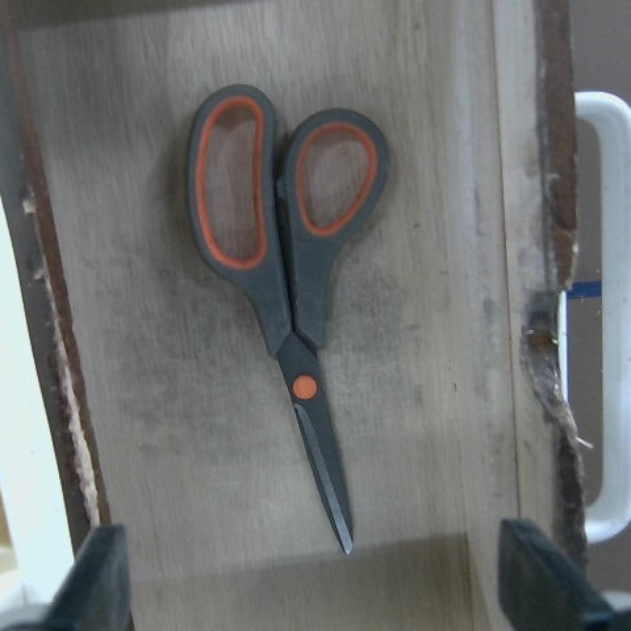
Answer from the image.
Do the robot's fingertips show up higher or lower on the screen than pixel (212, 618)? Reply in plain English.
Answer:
In the picture, the robot's fingertips appear higher than pixel (212, 618).
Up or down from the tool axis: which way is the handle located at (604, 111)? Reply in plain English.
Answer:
Move the gripper up.
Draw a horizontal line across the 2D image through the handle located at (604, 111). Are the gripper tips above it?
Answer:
No.
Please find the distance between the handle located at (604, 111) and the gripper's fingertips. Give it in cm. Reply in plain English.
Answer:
Looks like 16.8 cm.
